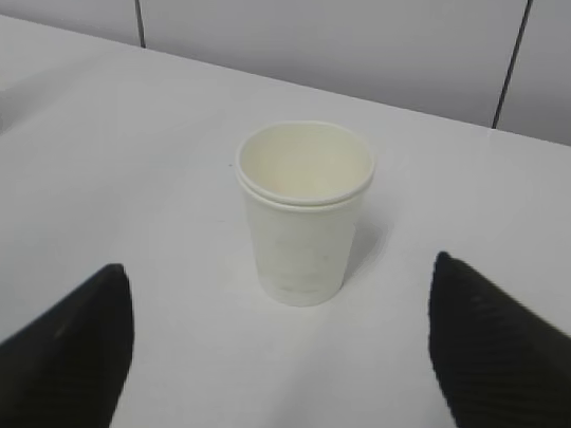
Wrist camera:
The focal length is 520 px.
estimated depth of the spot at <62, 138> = 43.2 centimetres.
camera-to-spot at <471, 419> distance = 9.5 centimetres.
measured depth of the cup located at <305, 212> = 24.5 centimetres.
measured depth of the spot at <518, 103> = 46.8 centimetres.
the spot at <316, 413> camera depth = 23.8 centimetres.
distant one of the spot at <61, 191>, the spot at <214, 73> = The spot at <214, 73>.
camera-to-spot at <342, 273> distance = 28.7 centimetres.
